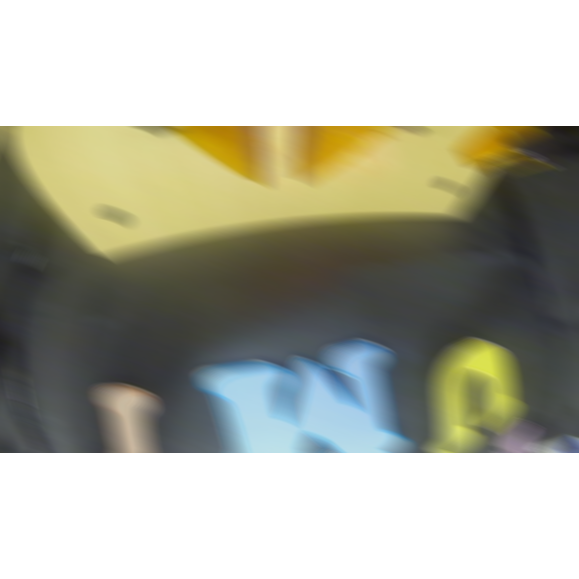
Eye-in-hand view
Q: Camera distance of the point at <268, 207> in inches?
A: ~22.2 inches
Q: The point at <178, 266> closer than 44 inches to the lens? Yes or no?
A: yes
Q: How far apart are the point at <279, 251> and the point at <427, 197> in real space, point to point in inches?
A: ~20.2 inches
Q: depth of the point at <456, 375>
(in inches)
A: ~18.3 inches
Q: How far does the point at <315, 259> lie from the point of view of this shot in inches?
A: ~22.7 inches
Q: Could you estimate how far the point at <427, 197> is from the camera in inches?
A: ~23.7 inches
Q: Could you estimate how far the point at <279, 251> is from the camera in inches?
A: ~22.7 inches
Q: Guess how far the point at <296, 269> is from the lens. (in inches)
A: ~22.0 inches
